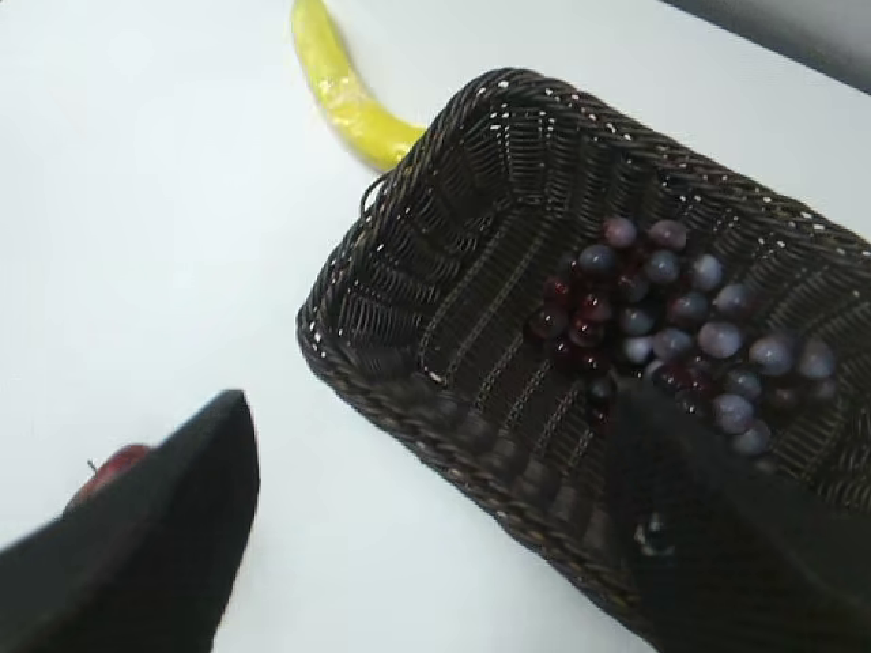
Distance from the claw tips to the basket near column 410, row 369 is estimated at 28 centimeters.
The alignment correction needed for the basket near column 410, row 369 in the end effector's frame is 1 centimeter to the left and 13 centimeters down.
